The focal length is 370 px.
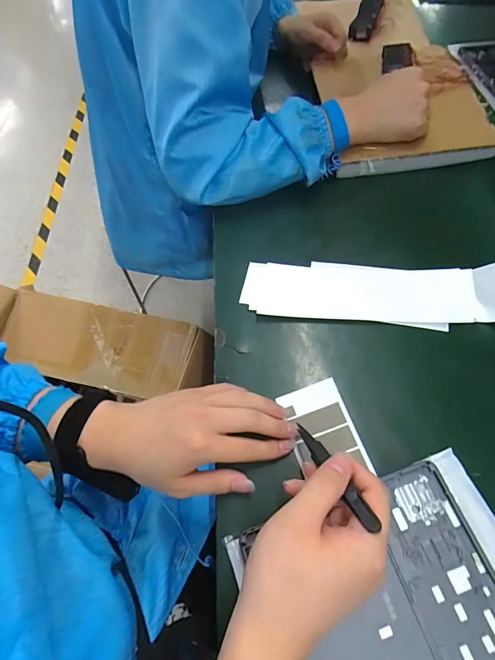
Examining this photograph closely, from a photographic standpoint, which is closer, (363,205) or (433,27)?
(363,205)

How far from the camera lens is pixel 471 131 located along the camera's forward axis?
1.530 feet

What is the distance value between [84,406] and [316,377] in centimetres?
20.7

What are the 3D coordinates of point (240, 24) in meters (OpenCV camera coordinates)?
(-0.006, -0.308, 0.376)

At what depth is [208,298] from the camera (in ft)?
4.193

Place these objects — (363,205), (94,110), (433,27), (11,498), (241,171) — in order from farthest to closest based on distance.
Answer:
(433,27), (94,110), (363,205), (241,171), (11,498)

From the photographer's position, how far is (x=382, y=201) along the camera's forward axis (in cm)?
52.7

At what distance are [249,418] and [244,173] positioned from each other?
0.289 m

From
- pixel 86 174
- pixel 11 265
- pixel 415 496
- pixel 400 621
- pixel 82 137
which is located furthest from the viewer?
pixel 82 137

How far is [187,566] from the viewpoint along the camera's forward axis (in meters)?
0.366

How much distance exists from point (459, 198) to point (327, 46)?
32.1cm

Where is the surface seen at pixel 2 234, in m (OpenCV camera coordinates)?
(-0.966, -0.374, 1.505)

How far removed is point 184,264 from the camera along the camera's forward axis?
0.826m

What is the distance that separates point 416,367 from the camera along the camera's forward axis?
13.59 inches

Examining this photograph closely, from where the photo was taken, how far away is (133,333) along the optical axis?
928mm

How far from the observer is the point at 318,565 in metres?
0.199

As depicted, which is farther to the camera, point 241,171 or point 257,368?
point 241,171

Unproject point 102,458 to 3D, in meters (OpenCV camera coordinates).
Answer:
(-0.115, 0.103, 0.299)

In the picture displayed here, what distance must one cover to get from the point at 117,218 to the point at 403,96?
0.584 m

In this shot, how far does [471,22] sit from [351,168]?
0.613 m

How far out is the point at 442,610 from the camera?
0.250 meters

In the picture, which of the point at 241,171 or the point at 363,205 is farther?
the point at 363,205

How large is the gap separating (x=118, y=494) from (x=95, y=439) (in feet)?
0.247
